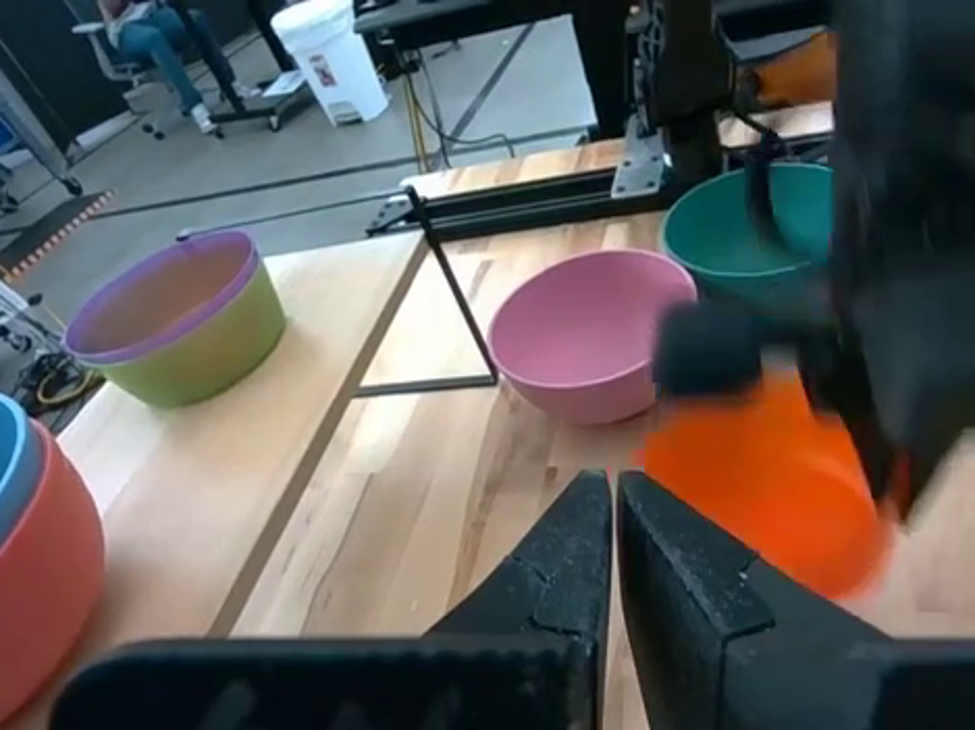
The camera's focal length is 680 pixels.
Q1. For the red bowl at <23, 593> to come late in a sideways sweep across the picture, which side should the sweep start on, left or right?
A1. right

Q2. Is the claim 'the red bowl at <23, 593> is not on the left side of the photo' correct?
A2. no

Q3. To drag the green bowl at <192, 356> toward the centre of the photo, which way should it be pulled, right or left?
A3. right

Q4. Compared with panning left, does panning the camera right carry less or more chance of the green bowl at <192, 356> blocking the middle of the view?
A4. less

